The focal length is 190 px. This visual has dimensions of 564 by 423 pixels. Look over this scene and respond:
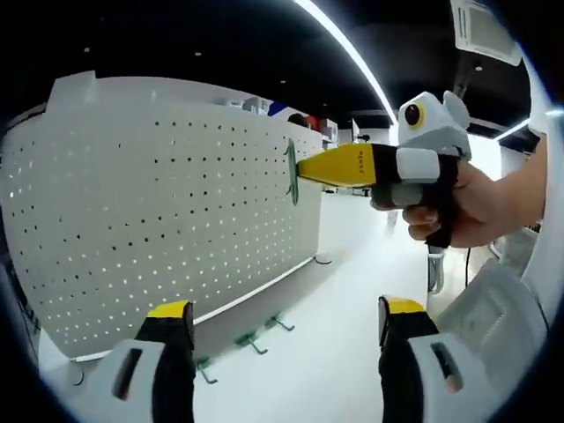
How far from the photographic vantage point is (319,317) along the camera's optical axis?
1.023ft

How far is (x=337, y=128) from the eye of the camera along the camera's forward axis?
4.697 metres

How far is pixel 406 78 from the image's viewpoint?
7.216 ft

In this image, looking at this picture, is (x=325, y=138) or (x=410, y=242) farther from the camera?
(x=325, y=138)

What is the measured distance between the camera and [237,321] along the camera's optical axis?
11.72 inches

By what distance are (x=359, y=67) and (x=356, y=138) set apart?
1234 mm

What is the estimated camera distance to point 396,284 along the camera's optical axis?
394 mm

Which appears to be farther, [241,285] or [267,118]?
[241,285]

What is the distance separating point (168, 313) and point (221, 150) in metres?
0.252

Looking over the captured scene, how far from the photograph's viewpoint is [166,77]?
1.786 metres

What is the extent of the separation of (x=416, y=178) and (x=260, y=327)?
1.050 feet

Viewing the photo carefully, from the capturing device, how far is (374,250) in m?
0.597

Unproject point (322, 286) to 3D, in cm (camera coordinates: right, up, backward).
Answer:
(9.1, -16.9, -41.3)

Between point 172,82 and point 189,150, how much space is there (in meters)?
2.897

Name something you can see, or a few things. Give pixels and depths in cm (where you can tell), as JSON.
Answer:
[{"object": "pale floor", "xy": [344, 300], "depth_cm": 36.0}, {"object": "green hook", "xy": [291, 172]}]

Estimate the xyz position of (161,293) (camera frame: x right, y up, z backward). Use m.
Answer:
(-0.190, -0.121, -0.224)

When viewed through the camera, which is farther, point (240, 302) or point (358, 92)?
point (358, 92)

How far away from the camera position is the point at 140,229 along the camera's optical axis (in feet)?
0.636
